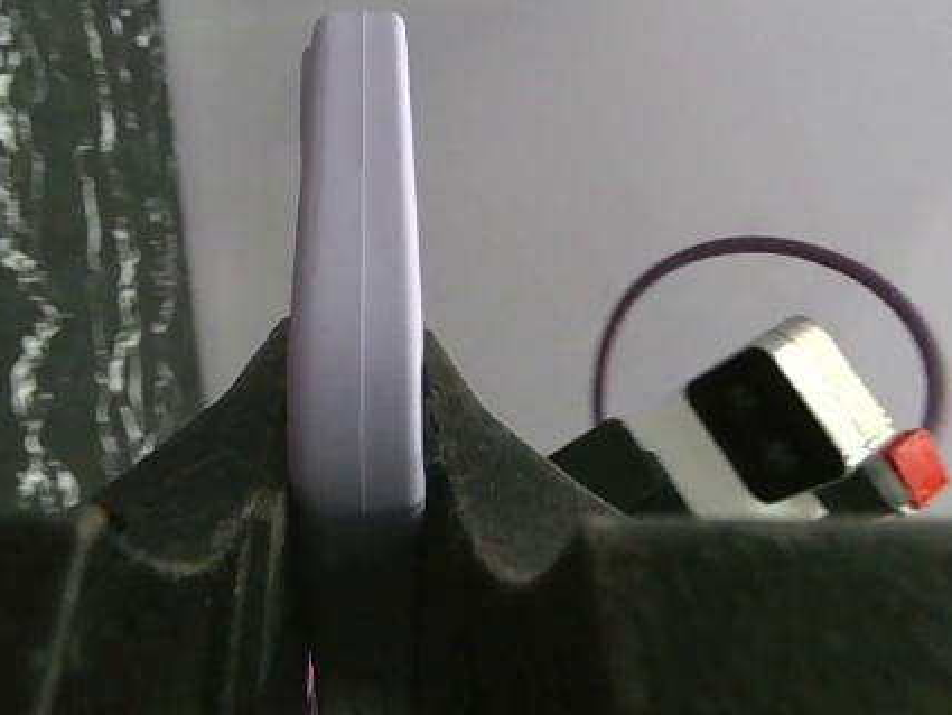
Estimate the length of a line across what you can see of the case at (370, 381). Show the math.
Real span: about 1.3 cm
Edges: (287, 381), (422, 381)
Span in pixels = 422 - 287 = 135 px
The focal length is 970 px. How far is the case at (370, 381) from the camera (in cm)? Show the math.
Depth = focal length * real span / span in pixels = 970 * 1.3 / 135 = 9.3 cm
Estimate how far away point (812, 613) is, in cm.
3.2
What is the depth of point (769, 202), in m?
0.705
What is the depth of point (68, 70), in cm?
60.4
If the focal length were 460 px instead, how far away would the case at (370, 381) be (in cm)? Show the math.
Depth = focal length * real span / span in pixels = 460 * 1.3 / 135 = 4.4 cm
